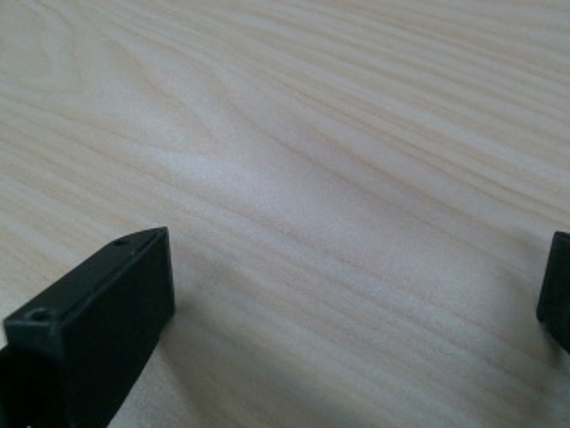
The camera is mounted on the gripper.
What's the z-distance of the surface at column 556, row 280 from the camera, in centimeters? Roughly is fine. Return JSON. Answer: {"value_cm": 7}
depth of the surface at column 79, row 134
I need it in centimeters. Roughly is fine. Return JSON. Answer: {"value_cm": 13}
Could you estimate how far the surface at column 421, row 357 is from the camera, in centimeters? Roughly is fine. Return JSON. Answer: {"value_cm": 9}
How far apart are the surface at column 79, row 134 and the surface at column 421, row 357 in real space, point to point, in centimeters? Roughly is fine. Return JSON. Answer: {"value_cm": 12}
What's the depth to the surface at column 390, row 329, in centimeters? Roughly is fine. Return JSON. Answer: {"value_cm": 9}
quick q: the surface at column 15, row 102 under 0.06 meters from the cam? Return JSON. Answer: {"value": false}
